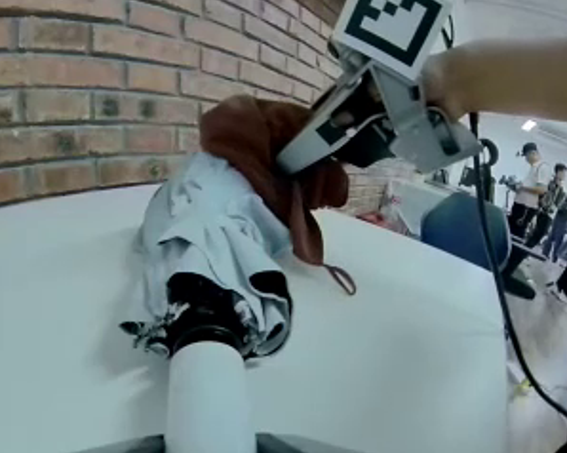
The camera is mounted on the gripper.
The estimated depth of point [309, 160] from the camera is 274 mm.
The camera's distance to the black collar at [206, 315] comes out to 116 mm.
The distance of point [408, 216] from the black collar at [206, 315] is about 2037 mm.
Measured in 3D, the distance from point [39, 204] to point [324, 132] is 426 mm.
